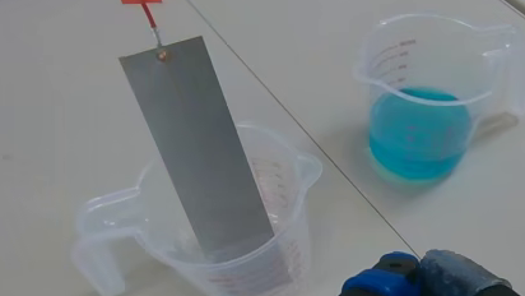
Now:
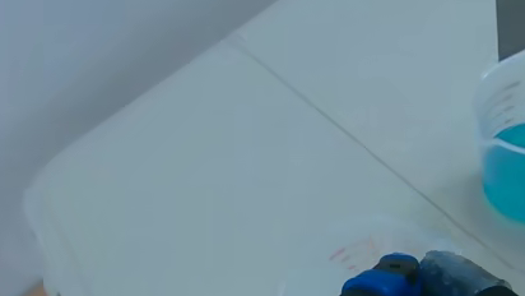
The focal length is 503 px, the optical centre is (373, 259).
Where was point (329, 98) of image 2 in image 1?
[236, 32]
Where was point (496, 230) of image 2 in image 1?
[373, 178]
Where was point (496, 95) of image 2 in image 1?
[391, 48]
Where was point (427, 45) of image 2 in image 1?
[343, 3]
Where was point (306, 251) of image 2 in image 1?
hidden
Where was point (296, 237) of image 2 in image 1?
hidden
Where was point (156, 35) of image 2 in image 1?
out of view
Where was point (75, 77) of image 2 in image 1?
out of view
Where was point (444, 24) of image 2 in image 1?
out of view
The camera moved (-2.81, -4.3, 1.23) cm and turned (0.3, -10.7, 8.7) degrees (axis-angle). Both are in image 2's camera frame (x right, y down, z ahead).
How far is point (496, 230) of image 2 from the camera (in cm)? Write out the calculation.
In image 1: (373, 178)
Lens distortion: small
Corrected for the turn = (373, 178) rotated by (-0.3, 10.7, -8.7) degrees = (455, 173)
Shift in y = 173 − 230 = -57 px
Pixels from centre = 173 − 259 = -86 px
Depth = (focal length × move down − pixels from centre × move ahead) / shift = (503 × (-4.3) − (-86) × 1.23) / (-57) = (-2162.9 − (-105.78)) / (-57) = -2057.12 / (-57) = 36.1 cm
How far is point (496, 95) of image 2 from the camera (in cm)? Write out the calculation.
In image 1: (391, 48)
Lens distortion: small
Corrected for the turn = (391, 48) rotated by (-0.3, 10.7, -8.7) degrees = (453, 40)
Shift in y = 40 − 95 = -55 px
Pixels from centre = 40 − 259 = -219 px
Depth = (focal length × move down − pixels from centre × move ahead) / shift = (503 × (-4.3) − (-219) × 1.23) / (-55) = (-2162.9 − (-269.37)) / (-55) = -1893.53 / (-55) = 34.4 cm
